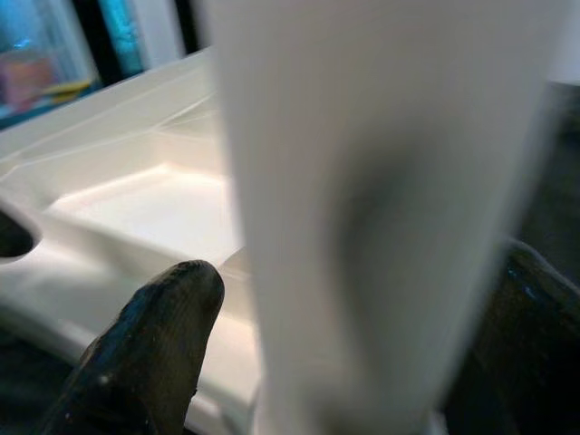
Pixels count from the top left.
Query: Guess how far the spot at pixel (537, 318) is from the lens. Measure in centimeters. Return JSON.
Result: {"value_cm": 6.7}
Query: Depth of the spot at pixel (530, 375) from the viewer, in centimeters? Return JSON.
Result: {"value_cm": 6.5}
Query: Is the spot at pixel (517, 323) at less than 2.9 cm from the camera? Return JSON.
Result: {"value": false}
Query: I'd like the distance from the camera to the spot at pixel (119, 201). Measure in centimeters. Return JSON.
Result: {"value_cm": 27.1}
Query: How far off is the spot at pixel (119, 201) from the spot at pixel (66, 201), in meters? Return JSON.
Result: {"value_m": 0.036}
